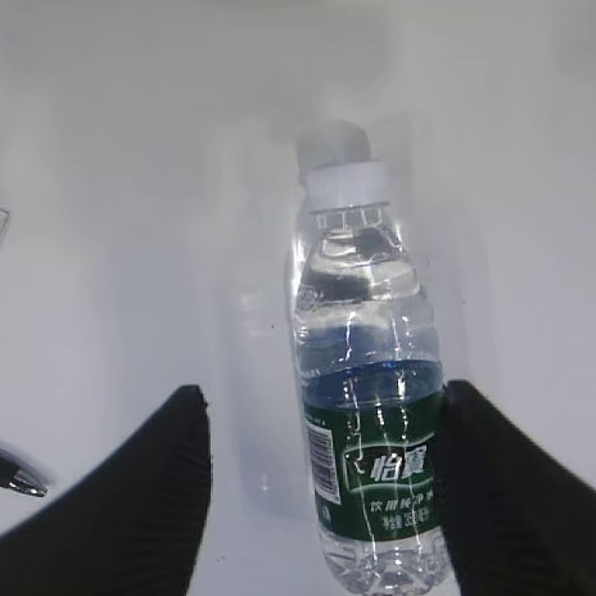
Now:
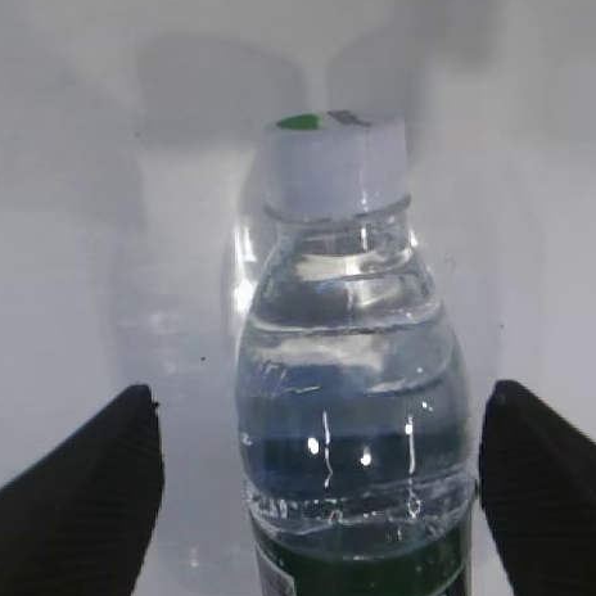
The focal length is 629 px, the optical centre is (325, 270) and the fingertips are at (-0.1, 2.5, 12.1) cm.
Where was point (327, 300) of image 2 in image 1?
[343, 256]
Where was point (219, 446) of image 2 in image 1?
[280, 390]
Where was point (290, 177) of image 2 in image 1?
[323, 188]
